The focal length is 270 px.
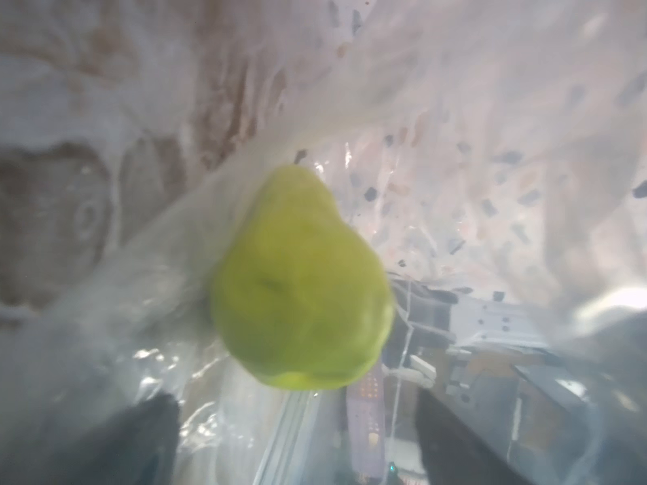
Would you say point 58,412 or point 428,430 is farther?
point 428,430

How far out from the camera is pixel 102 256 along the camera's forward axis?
6.3 cm

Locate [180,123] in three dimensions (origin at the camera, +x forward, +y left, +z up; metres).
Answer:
(0.088, 0.048, 0.037)

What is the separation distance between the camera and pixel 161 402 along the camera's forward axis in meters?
0.082

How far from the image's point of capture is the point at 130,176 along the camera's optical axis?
0.070 meters

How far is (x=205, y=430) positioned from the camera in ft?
0.351

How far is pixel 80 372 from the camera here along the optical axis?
5.8 cm

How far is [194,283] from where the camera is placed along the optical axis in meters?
0.097

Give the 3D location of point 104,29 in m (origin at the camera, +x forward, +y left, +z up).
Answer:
(0.062, 0.053, 0.049)

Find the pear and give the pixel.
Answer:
(300, 290)

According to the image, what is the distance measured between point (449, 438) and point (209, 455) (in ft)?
0.321

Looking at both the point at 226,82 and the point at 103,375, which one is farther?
the point at 226,82

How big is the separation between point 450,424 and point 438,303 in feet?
1.078

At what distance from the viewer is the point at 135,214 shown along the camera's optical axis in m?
0.072

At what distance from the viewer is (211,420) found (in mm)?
112

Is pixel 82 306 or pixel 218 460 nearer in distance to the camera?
pixel 82 306

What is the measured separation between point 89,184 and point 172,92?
0.136 ft
